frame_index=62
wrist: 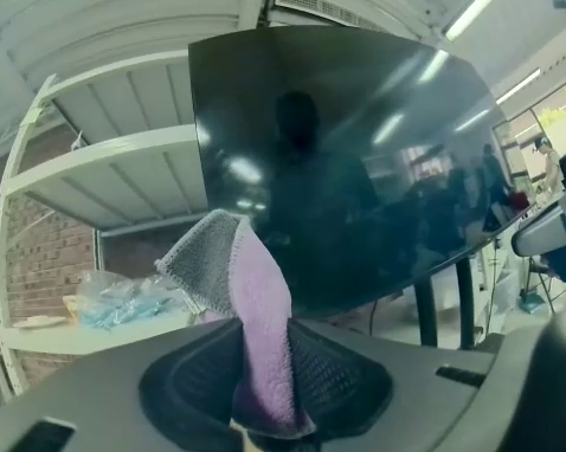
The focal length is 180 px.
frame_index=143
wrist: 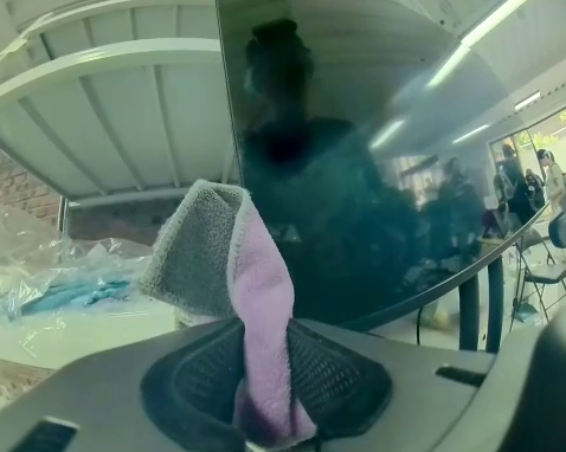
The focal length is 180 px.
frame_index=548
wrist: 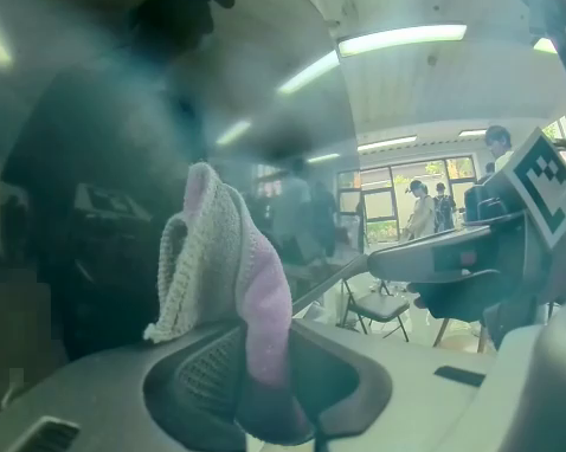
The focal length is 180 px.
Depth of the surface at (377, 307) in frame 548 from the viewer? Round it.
Around 142 cm.
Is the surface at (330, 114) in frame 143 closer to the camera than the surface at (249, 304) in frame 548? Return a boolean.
False
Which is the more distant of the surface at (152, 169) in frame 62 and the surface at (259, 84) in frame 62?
The surface at (152, 169) in frame 62.
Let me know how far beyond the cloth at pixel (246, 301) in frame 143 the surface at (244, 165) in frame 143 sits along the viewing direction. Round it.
Around 4 cm.
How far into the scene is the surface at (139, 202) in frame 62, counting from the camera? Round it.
Around 58 cm.
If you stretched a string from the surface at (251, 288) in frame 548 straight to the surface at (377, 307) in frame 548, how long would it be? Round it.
Around 171 cm.
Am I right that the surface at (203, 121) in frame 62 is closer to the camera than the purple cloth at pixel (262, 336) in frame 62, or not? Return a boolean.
False
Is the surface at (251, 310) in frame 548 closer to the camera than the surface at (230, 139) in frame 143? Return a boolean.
True
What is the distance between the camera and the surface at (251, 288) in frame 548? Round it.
Around 10 cm.
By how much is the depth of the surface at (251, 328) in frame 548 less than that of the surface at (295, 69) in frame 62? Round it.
24 cm.
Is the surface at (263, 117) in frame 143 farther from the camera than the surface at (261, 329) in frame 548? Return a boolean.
True
